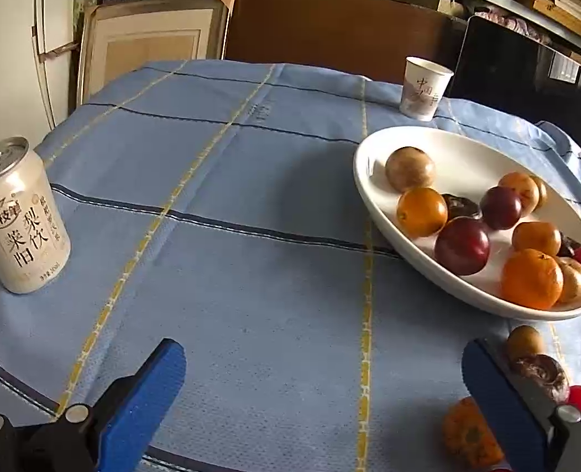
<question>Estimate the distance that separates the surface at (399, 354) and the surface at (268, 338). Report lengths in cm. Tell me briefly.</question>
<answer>~7.7cm</answer>
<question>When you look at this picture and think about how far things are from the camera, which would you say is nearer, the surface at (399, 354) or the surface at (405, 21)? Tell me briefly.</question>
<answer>the surface at (399, 354)</answer>
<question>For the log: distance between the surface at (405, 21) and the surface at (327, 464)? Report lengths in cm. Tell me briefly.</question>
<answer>Roughly 133.7cm in a straight line.</answer>
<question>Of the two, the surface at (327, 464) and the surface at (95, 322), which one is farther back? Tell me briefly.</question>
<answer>Farther: the surface at (95, 322)</answer>
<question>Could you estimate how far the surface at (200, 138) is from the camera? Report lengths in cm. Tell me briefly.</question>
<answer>Close to 34.5cm.</answer>
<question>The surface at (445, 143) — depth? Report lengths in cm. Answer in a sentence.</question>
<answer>I'd say 34.9cm.</answer>
